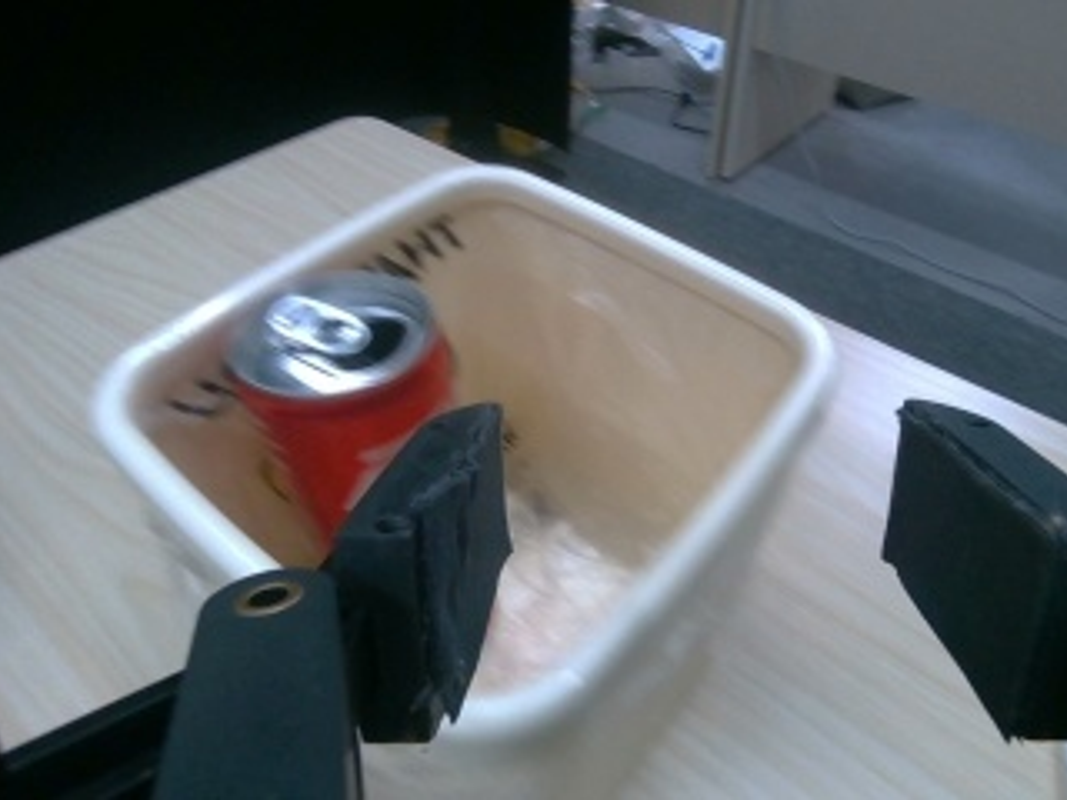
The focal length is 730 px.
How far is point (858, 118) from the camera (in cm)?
209.1
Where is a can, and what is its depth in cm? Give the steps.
Pixel: (341, 358)
Opposite edges: (271, 439), (445, 341)
Size in the image = sqrt((445 - 271)^2 + (439 - 341)^2) = 200 px
Actual size ≈ 5.2 cm
Distance = focal length * actual size / size in the image = 730 * 5.2 / 200 = 19.0 cm
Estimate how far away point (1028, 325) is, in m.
1.482
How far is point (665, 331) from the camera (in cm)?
25.8
